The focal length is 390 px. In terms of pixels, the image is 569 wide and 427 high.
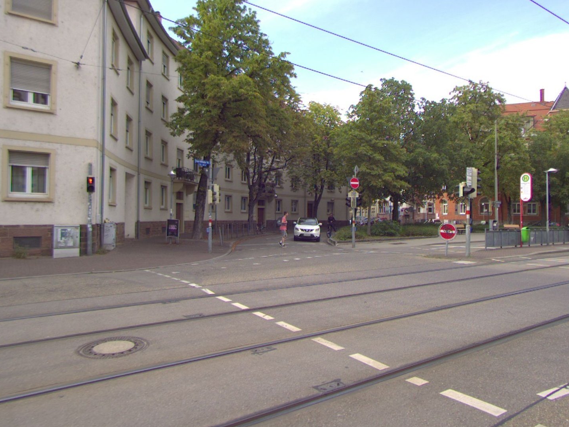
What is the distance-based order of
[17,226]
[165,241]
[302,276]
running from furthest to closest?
1. [165,241]
2. [17,226]
3. [302,276]

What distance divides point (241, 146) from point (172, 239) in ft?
21.4

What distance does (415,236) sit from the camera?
2760 centimetres

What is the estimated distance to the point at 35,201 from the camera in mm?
13490

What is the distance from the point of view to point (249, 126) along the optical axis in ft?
64.5

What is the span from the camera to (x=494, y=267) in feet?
37.4

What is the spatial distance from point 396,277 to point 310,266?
2.90 meters

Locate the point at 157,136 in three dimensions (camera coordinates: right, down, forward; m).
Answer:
(-8.70, -5.10, 26.72)

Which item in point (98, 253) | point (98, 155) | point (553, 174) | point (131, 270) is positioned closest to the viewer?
point (131, 270)

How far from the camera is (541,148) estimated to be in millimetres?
45527

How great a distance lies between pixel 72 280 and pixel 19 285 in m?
1.05

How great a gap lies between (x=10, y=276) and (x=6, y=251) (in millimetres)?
3187

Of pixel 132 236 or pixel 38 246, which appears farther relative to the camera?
pixel 132 236

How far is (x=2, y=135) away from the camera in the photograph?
12932 mm

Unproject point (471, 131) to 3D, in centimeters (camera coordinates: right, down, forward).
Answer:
(2037, -862, 4234)

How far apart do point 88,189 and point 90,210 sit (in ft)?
2.73

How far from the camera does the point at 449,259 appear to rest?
43.6 feet

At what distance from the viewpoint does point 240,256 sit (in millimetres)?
15913

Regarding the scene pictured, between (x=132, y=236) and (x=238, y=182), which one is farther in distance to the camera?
(x=238, y=182)

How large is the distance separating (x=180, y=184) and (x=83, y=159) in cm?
1493

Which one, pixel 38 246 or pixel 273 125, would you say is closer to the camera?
pixel 38 246

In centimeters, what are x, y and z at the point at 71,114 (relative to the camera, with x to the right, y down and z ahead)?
(-768, -343, 1405)

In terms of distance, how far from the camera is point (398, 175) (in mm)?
34181
